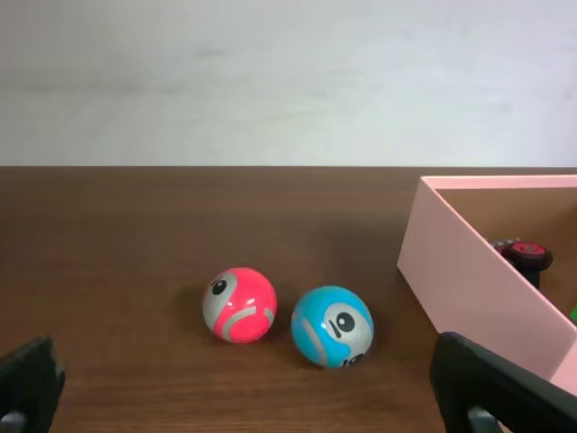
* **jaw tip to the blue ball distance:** 0.186 meters.
